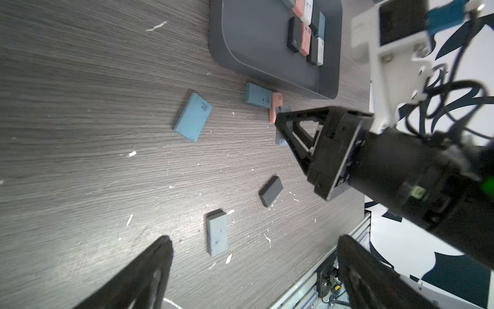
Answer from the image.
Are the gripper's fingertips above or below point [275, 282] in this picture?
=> above
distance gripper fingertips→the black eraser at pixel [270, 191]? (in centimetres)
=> 18.3
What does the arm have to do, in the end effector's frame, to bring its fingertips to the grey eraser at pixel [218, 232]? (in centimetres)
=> left 4.1; down 9.6; forward 8.4
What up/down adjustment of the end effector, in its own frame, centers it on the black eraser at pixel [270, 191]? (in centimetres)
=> down 9.3
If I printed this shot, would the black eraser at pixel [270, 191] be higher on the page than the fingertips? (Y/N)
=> Y
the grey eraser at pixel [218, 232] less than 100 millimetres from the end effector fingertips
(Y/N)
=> N
